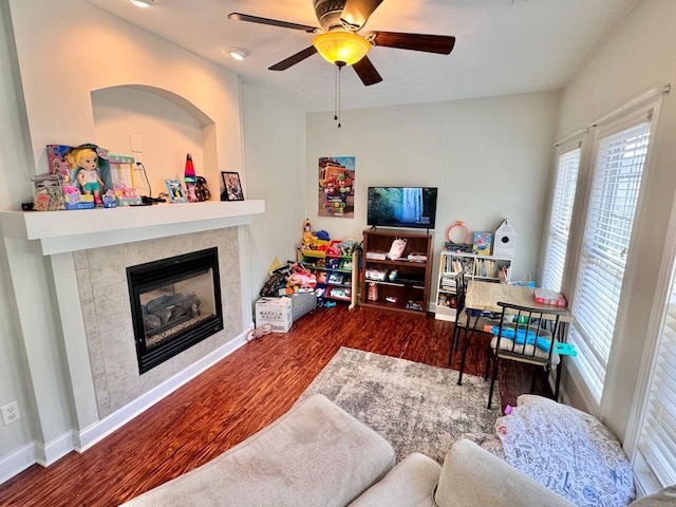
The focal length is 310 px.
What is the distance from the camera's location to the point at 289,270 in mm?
4059

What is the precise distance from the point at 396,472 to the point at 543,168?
11.4ft

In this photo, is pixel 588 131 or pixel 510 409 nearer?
pixel 510 409

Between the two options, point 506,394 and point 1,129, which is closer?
point 1,129

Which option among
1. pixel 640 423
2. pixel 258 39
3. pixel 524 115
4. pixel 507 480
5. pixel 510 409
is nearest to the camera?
pixel 507 480

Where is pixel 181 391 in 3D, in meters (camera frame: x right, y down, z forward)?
(-1.24, 1.09, 2.49)

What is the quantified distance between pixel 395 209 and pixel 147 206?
2796mm

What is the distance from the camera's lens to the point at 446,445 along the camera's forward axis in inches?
77.8

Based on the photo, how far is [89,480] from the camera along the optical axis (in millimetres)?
1730

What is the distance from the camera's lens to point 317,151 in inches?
174

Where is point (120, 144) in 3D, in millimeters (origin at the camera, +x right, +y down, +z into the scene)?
(-1491, -751, 2164)

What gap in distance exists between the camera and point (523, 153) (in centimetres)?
351

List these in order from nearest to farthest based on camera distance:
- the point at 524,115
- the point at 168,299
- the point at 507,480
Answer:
1. the point at 507,480
2. the point at 168,299
3. the point at 524,115

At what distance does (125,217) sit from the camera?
6.27 feet

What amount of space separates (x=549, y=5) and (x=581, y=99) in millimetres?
1178

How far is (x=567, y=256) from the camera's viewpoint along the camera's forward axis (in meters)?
2.52

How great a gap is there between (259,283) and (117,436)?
1951 mm

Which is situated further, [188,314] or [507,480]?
[188,314]

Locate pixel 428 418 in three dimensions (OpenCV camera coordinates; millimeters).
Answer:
(632, 1157, 2205)

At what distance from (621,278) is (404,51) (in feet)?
6.62

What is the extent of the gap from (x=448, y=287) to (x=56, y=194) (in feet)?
12.0

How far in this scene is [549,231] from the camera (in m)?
3.23

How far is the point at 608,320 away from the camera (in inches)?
68.6
